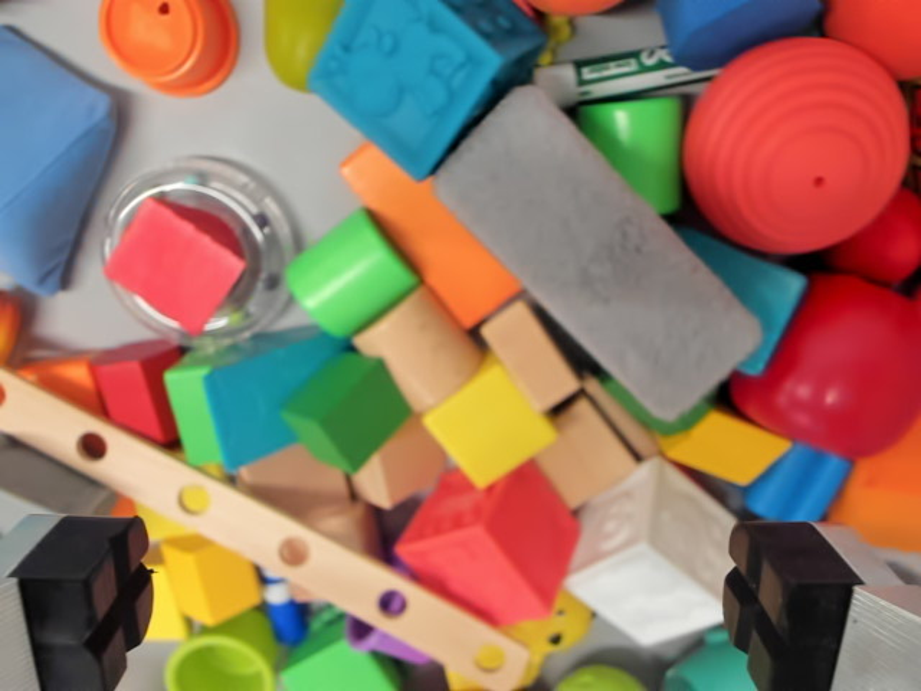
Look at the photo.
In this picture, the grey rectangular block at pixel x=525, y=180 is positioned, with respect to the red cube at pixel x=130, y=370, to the right.
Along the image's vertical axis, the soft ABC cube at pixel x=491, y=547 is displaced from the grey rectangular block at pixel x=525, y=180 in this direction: down.
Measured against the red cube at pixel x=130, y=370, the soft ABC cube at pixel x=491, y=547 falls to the right in the image.
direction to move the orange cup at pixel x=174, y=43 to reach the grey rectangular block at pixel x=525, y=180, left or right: right
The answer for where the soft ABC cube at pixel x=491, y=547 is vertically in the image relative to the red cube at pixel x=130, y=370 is down.
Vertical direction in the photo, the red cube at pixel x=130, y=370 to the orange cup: up.
